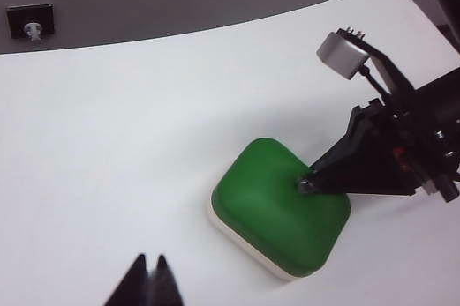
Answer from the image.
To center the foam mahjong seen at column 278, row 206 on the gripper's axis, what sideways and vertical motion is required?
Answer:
right 7.9 cm, down 14.4 cm
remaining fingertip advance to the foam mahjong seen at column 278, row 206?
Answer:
~17.9 cm
